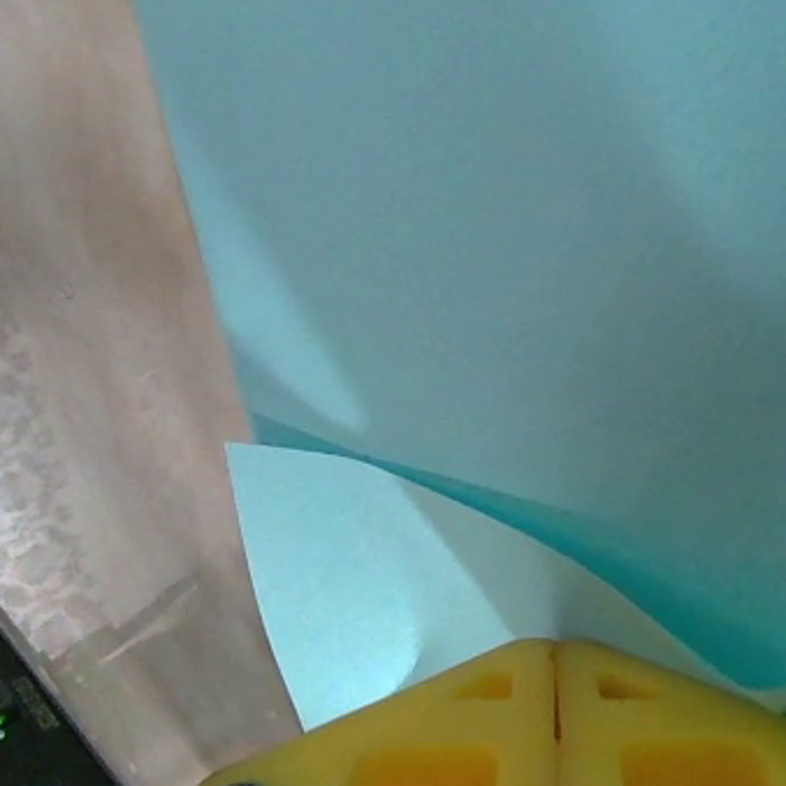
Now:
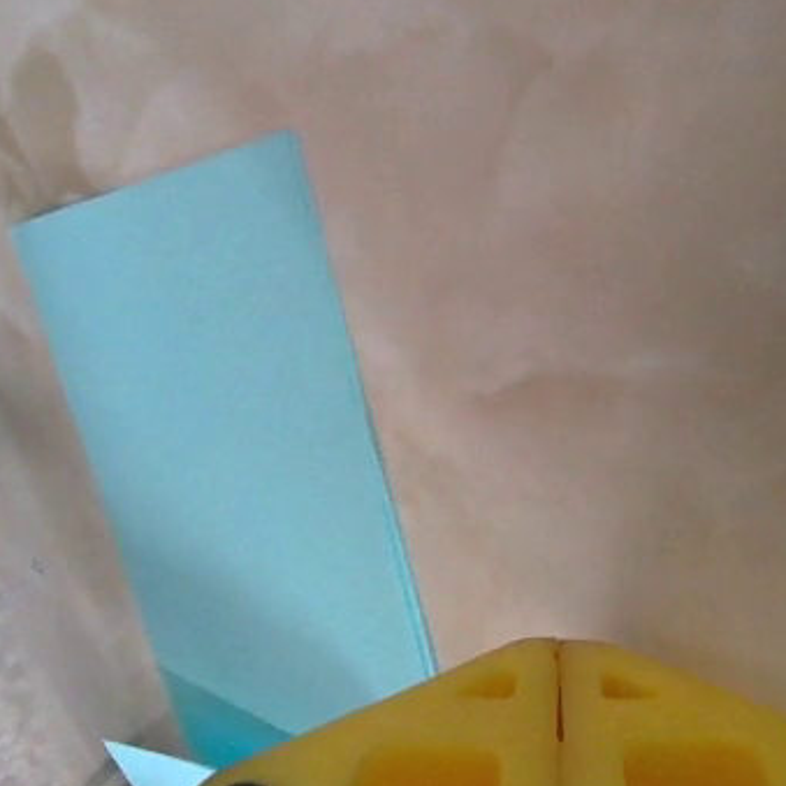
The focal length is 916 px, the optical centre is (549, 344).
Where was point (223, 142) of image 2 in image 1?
out of view
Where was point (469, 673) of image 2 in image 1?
on the gripper
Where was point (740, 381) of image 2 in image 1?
out of view
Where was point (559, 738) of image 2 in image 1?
on the gripper
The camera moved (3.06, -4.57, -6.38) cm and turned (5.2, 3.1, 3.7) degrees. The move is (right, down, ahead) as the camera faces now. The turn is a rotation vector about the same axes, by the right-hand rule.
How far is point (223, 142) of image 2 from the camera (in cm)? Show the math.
In image 1: out of view, so can't triangulate
Depth by eye ≈ 11.9 cm
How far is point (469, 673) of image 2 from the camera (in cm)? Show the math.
In image 1: it moves with the camera, so can't triangulate
Depth by eye ≈ 8.2 cm
